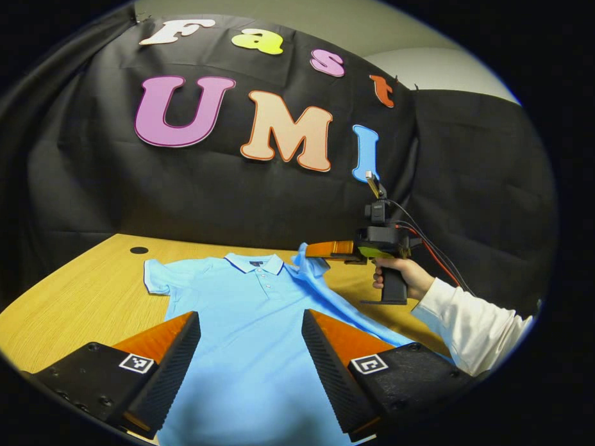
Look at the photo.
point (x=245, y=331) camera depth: 25 centimetres.
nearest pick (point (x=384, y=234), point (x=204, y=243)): Point (x=384, y=234).
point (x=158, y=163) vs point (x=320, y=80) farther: Point (x=320, y=80).
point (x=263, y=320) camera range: 29 centimetres.
